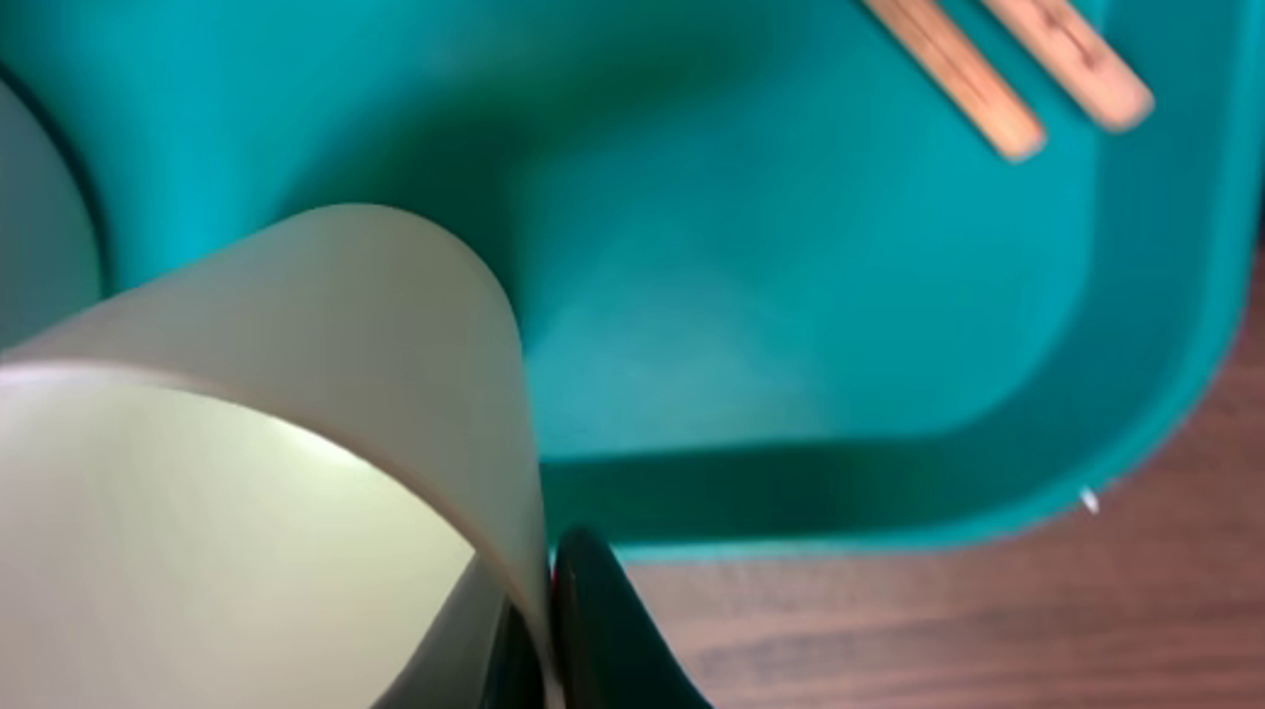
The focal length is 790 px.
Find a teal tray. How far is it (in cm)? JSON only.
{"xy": [876, 335], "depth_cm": 14.3}
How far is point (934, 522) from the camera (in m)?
0.140
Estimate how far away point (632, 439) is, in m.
0.160
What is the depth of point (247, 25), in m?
0.138
